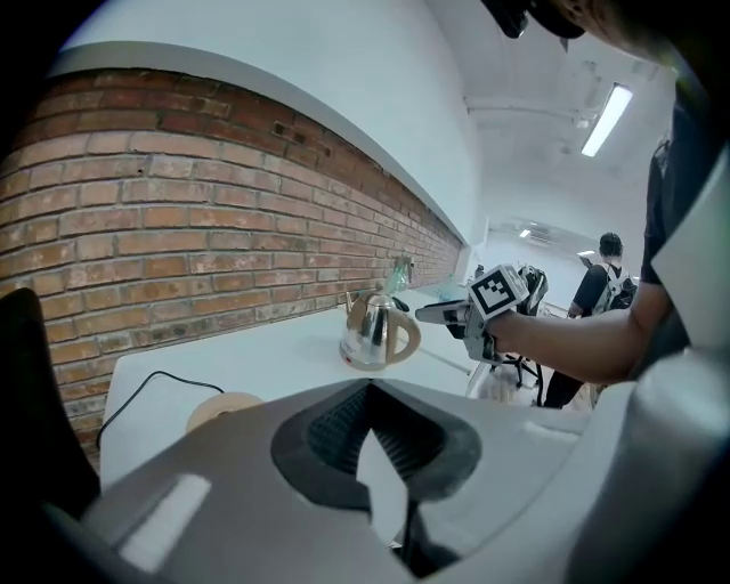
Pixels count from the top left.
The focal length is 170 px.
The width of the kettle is eighteen centimetres.
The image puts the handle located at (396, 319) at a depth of forty-two centimetres.
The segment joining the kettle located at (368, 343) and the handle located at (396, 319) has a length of nine centimetres.
